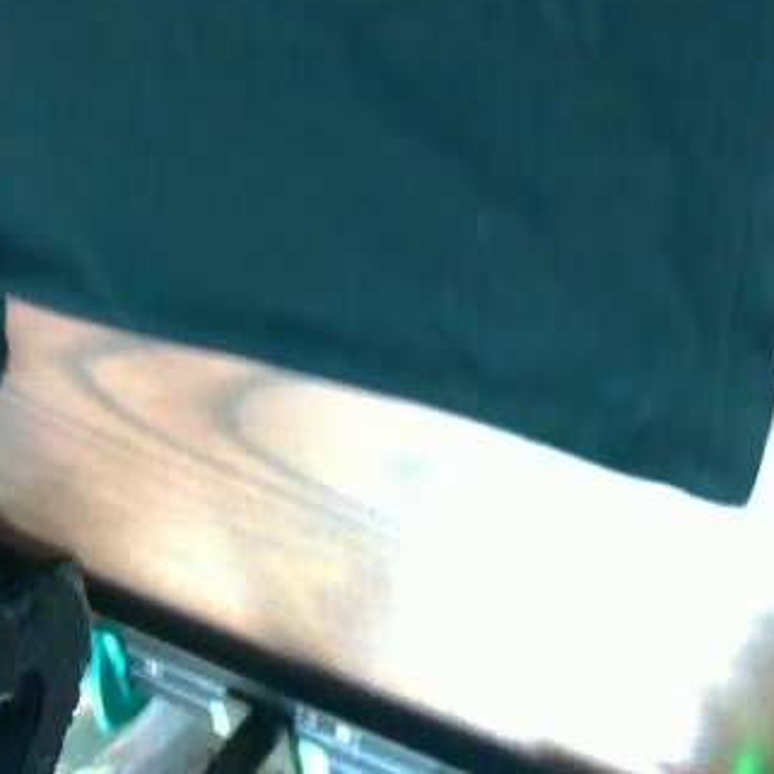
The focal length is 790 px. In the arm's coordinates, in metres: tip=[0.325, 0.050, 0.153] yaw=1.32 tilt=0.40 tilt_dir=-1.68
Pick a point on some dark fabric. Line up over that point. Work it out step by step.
Dark fabric: at (399, 148)
Going straight down, the gripper lands at: (691, 214)
Gap right in the picture ~ -0.097 m
Gap up in the picture ~ 0.009 m
Picture right, in the arm's axes = (cos(yaw), sin(yaw)) = (cos(1.32), sin(1.32)) = (0.248, 0.969)
Picture up, in the arm's axes = (-sin(yaw), cos(yaw)) = (-0.969, 0.248)
Move = gap right * picture right + gap up * picture up = -0.097 * (0.248, 0.969) + 0.009 * (-0.969, 0.248) = (-0.033, -0.092) m
New position = tip + move = (0.325, 0.050) + (-0.033, -0.092) = (0.292, -0.042) m
Distance to move = sqrt((-0.033)**2 + (-0.092)**2) = 0.098 m
Lined up to begin with (within 0.02 m)? 0.098 >= 0.02, so no
